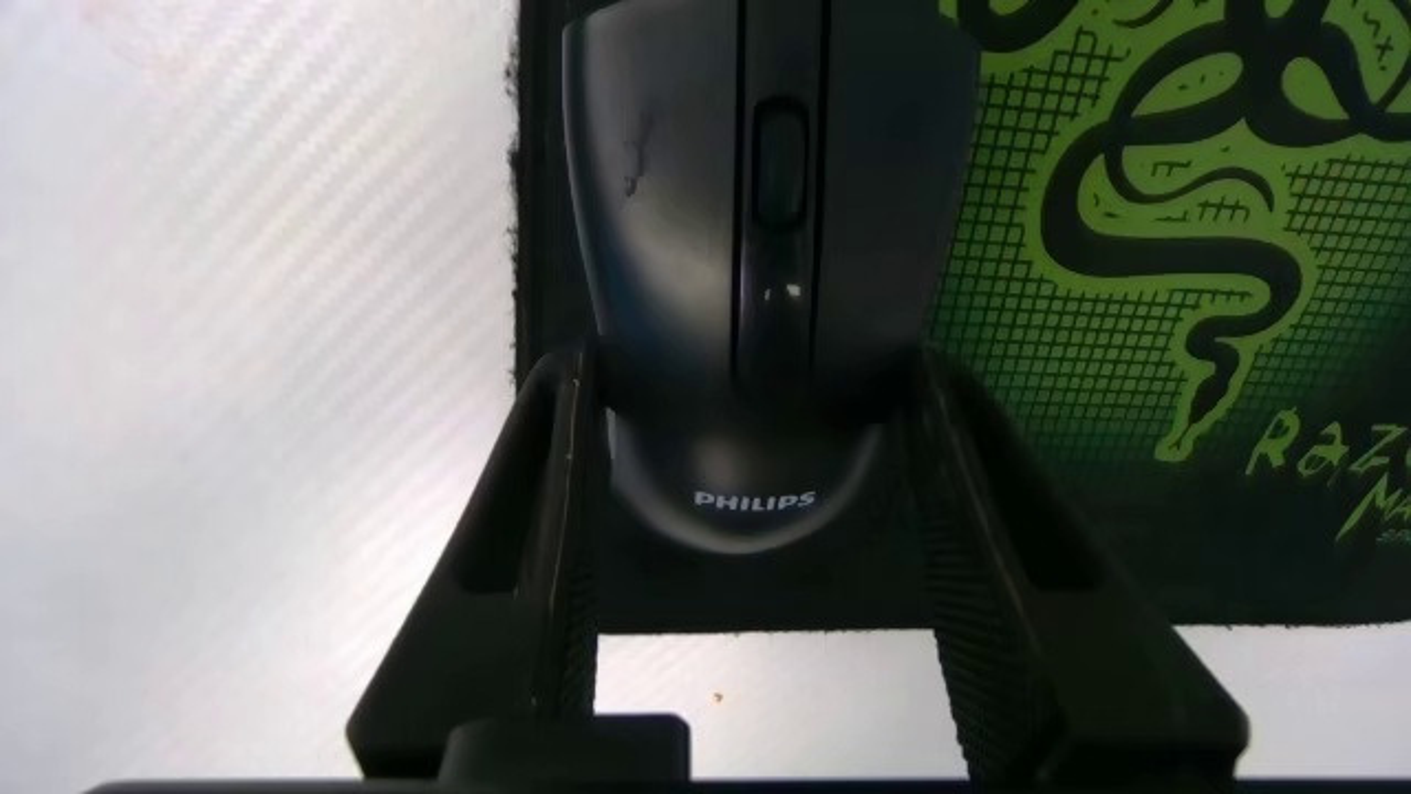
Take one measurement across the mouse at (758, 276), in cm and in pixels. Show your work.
Actual size: about 5.4 cm
Edges: (587, 276), (940, 276)
Size in the image = 940 - 587 = 353 px
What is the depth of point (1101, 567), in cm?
8.1
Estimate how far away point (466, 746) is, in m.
0.060
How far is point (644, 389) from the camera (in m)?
0.115
